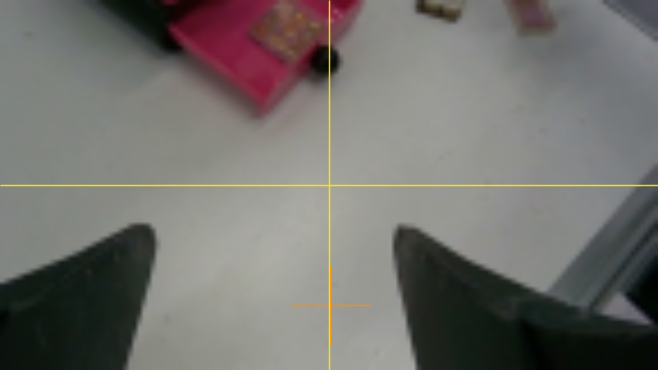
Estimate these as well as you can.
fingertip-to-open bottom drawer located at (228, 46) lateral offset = Left: 6.1 centimeters
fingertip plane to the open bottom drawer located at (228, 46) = 32.6 centimeters
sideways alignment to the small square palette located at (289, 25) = Right: 0.3 centimeters
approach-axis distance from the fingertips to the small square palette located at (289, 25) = 35.4 centimeters
